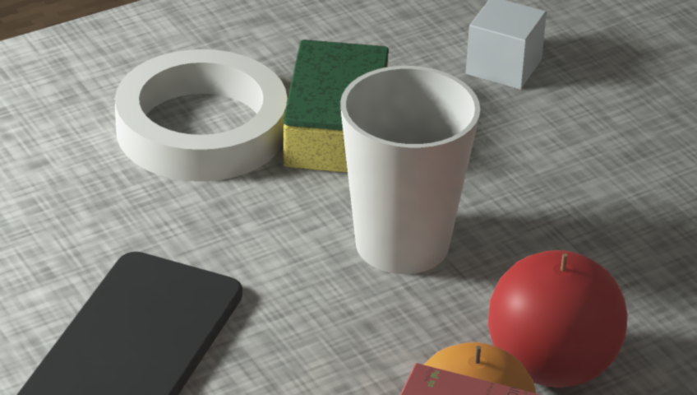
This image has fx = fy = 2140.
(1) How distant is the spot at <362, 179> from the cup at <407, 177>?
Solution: 0.03 m
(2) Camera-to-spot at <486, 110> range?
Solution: 1.35 m
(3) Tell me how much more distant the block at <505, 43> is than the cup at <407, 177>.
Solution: 0.18 m
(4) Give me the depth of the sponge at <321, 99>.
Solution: 1.29 m
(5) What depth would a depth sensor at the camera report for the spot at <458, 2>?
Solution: 1.45 m
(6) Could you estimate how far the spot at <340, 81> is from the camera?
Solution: 1.30 m
